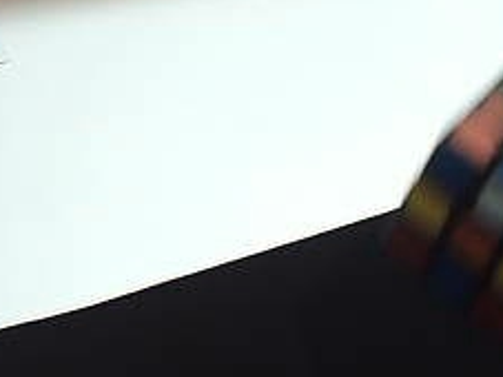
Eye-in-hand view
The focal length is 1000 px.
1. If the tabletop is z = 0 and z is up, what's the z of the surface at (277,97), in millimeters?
Approximately 0 mm
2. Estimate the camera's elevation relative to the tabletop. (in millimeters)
Approximately 345 mm
